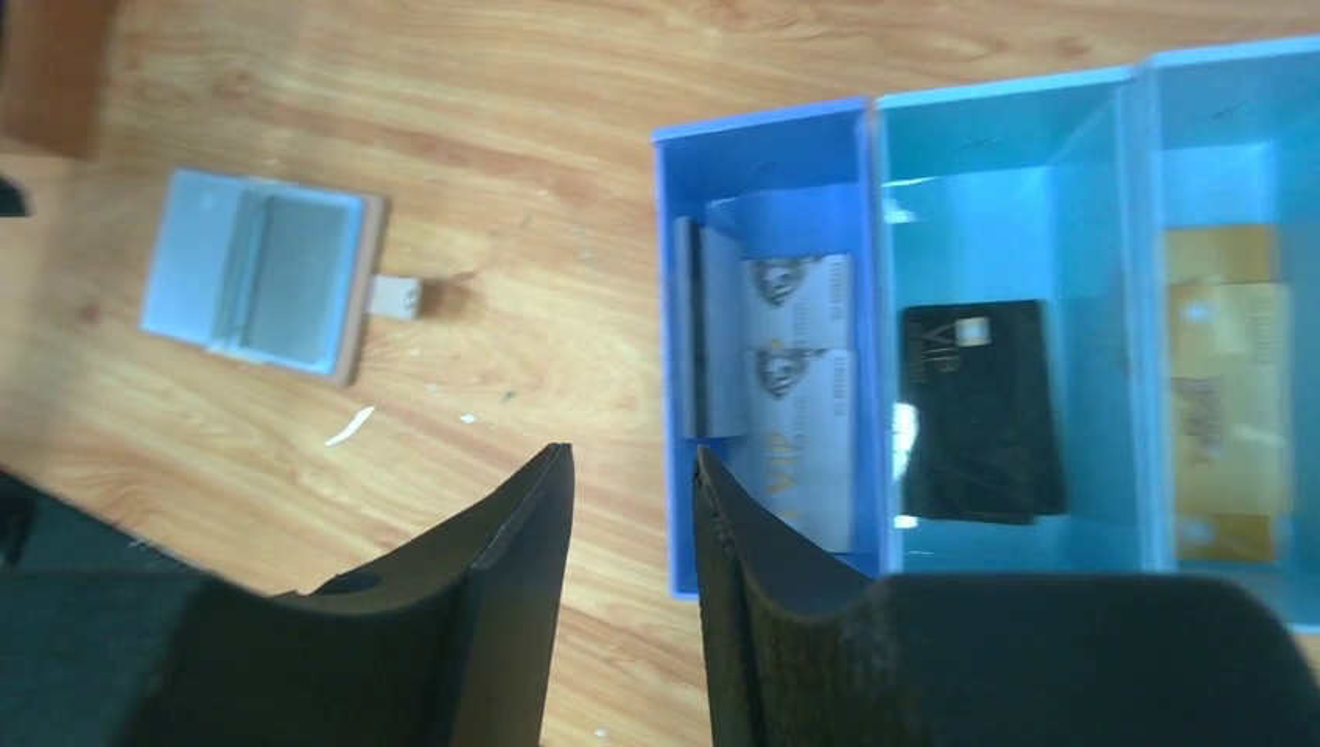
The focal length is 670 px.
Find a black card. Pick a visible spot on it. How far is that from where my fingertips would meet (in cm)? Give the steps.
Where the fingertips would meet: pixel (626, 458), depth ≈ 14.9 cm
Black card: pixel (982, 475), depth ≈ 27.0 cm
Forward = object depth - fingertip depth = 27.0 - 14.9 = 12.1 cm
Right of the fingertips ≈ 14.0 cm
Down from the fingertips ≈ 2.3 cm
Straight-line distance = √(forward² + right² + down²) = √(12.1² + 14.0² + 2.3²) = 18.6 cm
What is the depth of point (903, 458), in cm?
27.9
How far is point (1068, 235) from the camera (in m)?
0.26
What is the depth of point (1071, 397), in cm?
26.3
